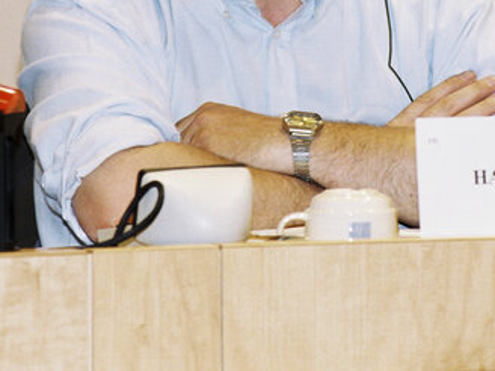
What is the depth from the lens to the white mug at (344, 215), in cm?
368.1
